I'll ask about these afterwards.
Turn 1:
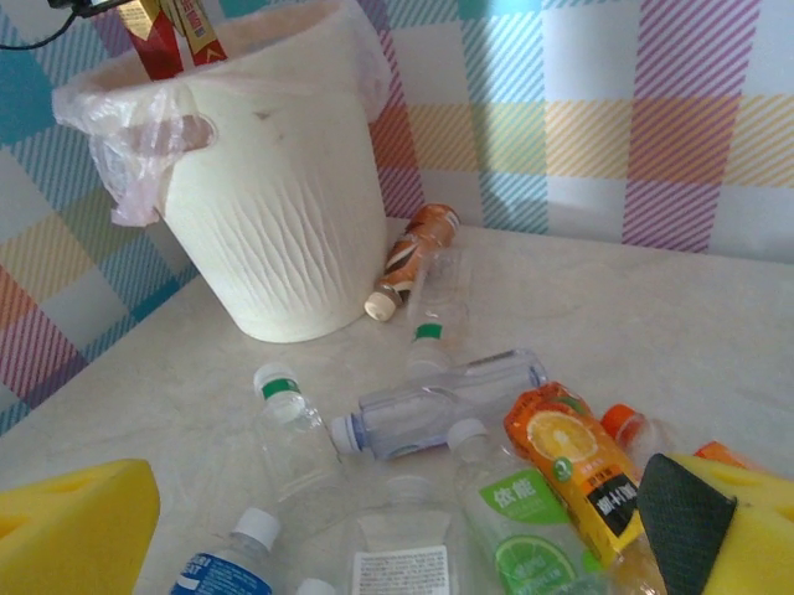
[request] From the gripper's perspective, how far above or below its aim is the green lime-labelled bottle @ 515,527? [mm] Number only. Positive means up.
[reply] -184
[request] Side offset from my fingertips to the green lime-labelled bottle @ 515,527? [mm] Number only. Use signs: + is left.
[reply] -74
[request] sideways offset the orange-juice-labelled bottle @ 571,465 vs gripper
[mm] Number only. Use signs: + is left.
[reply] -116
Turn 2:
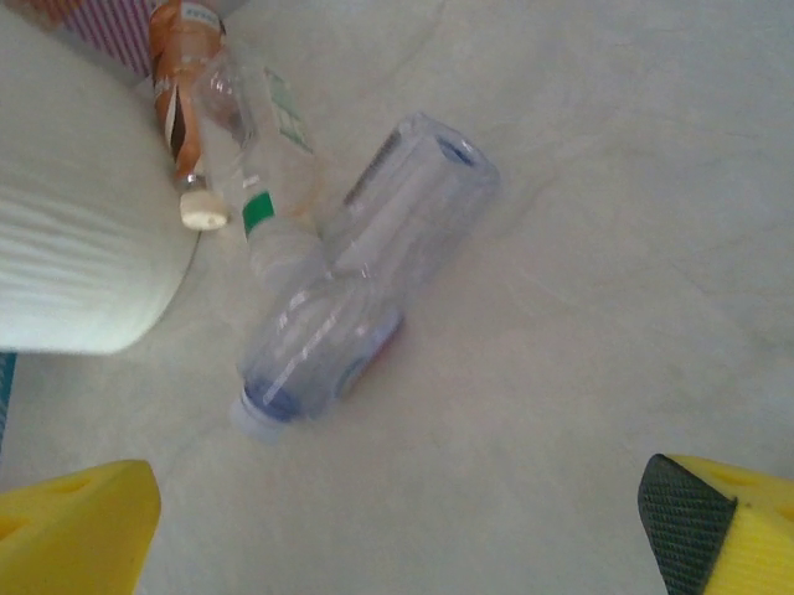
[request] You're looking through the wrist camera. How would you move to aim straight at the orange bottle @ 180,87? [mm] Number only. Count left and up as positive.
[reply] [151, 56]
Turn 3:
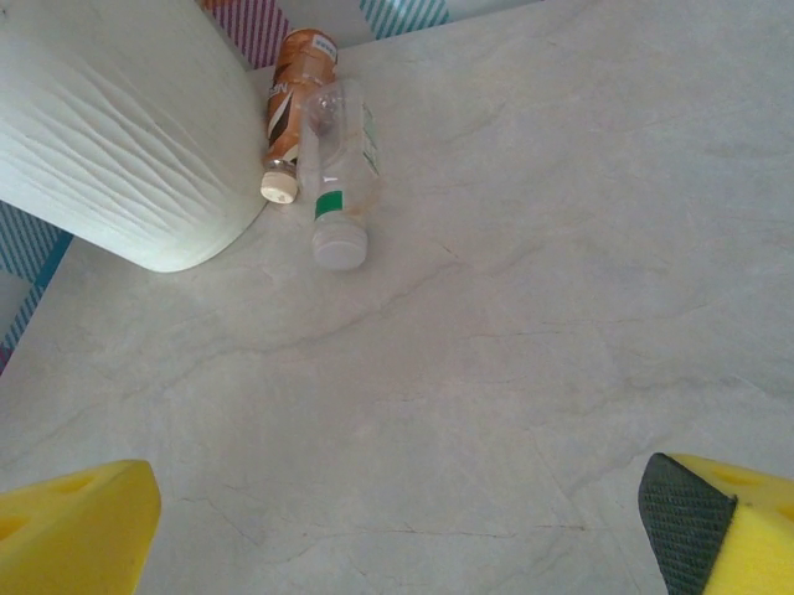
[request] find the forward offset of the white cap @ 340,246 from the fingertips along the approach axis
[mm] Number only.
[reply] 268
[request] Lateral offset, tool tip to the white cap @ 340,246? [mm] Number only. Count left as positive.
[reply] 40
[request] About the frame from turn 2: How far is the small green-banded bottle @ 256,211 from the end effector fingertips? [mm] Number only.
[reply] 211
